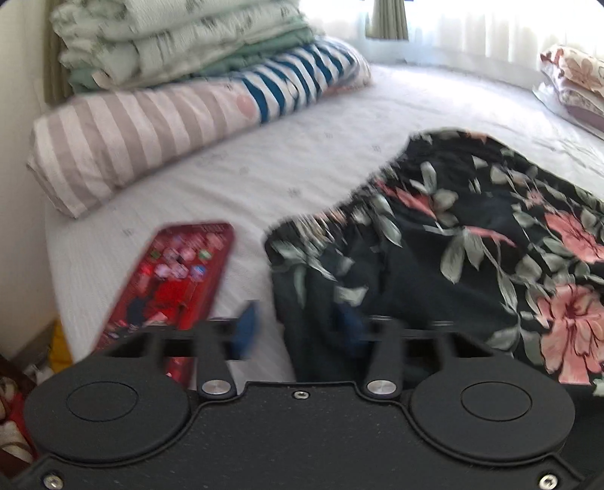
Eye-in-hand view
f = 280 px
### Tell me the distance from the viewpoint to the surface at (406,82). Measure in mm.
The camera is 785mm from the surface at (406,82).

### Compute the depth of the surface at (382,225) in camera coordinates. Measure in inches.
Somewhere near 7in.

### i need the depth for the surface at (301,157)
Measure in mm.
It's about 342mm away.

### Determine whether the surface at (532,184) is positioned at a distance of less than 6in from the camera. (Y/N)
N.

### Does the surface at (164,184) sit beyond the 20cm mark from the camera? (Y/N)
Y.

